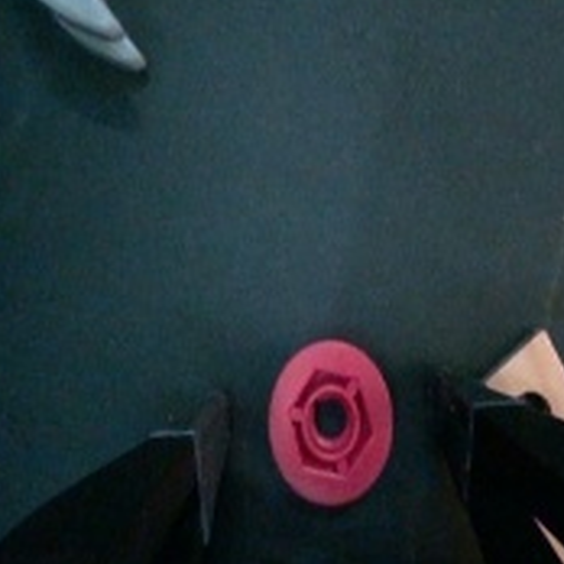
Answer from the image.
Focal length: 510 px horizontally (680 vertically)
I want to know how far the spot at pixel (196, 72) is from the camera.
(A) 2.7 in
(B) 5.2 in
(B)
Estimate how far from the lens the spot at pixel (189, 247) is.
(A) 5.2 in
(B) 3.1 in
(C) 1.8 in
(A)
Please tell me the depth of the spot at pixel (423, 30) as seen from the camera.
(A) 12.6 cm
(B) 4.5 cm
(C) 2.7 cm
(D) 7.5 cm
(A)
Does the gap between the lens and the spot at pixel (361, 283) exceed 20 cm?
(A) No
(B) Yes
(A)
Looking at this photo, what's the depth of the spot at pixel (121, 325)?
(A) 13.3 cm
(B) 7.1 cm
(A)
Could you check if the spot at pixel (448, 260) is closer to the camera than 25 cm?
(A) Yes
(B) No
(A)
